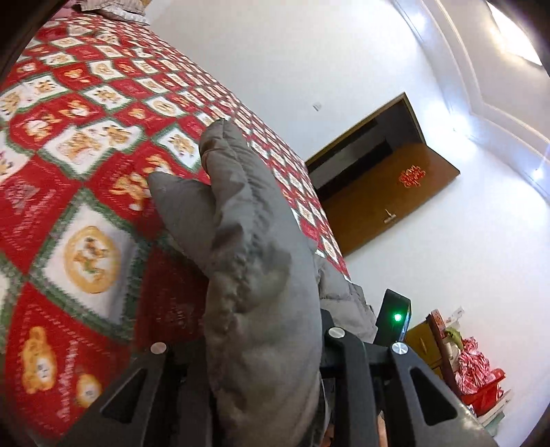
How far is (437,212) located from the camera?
1.66 meters

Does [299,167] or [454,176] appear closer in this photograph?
[299,167]

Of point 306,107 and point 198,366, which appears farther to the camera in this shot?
point 306,107

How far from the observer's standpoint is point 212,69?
1408mm

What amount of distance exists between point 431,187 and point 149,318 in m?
2.40

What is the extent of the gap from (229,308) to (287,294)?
20mm

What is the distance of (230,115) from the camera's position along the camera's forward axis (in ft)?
2.23

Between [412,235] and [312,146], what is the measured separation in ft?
4.51

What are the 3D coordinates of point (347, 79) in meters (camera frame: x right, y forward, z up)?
(0.687, 1.574, 1.545)

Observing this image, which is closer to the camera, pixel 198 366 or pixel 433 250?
pixel 198 366

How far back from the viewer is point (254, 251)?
0.08 m

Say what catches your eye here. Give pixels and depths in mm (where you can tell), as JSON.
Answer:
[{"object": "red patchwork bedspread", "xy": [86, 192]}, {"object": "open wooden door", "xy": [388, 192], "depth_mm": 2128}]

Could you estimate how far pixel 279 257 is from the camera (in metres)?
0.08

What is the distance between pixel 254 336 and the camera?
61 millimetres

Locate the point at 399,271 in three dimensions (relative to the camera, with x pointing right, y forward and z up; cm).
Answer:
(113.4, 172.3, -31.5)

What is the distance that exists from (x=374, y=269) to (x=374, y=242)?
324mm

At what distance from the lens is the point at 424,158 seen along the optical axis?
191.1 centimetres

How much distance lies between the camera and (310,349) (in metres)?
0.06
